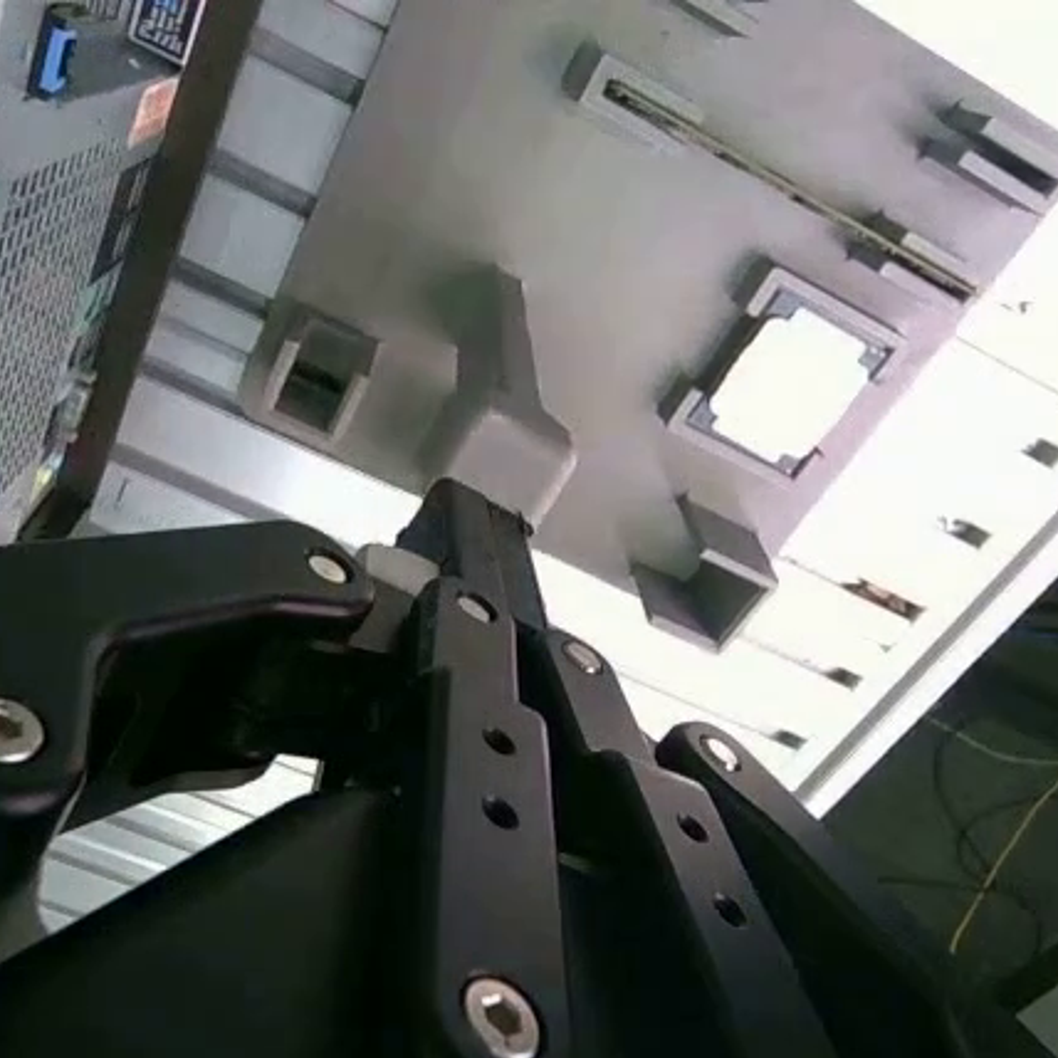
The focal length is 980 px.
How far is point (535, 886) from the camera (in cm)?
7.6
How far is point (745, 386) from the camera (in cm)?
34.0
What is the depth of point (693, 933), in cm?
7.8
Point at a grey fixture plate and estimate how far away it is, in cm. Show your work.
Location: (470, 166)
Edge pixels: (355, 122), (913, 375)
Apparent size = √((913 - 355)² + (375 - 122)²) = 613 px
Physical size ≈ 21.4 cm
Depth = focal length · physical size / apparent size = 980 · 21.4 / 613 = 34.2 cm
